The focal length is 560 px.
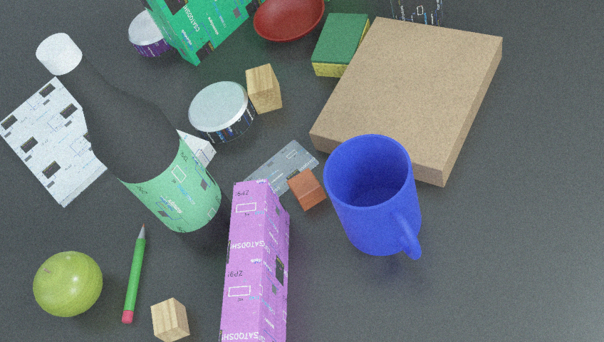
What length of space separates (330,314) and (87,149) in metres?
0.433

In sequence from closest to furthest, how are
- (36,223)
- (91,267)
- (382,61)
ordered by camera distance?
(91,267), (382,61), (36,223)

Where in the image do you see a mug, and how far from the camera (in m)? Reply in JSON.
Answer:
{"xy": [374, 183], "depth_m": 0.633}

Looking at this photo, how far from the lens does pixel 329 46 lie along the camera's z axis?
742 millimetres

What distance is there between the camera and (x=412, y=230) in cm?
51.4

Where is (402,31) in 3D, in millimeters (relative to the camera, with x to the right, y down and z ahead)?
(130, -179, 716)

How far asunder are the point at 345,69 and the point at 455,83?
15.1 centimetres

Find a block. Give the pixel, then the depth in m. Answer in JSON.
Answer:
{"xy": [169, 320], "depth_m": 0.592}

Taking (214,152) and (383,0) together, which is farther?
(383,0)

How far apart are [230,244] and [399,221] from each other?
0.555ft

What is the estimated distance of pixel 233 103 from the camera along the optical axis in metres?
0.731

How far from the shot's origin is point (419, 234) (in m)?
0.602

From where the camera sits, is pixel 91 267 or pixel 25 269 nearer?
pixel 91 267

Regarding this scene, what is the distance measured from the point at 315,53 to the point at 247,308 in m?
0.369

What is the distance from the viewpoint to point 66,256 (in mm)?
634

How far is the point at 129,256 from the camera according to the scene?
688mm

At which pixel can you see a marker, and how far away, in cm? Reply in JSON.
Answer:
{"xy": [134, 278], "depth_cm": 65.6}

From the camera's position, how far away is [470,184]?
2.027 feet

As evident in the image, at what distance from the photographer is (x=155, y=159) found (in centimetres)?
53.0

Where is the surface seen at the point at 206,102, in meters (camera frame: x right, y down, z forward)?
(-0.128, -0.091, 0.745)
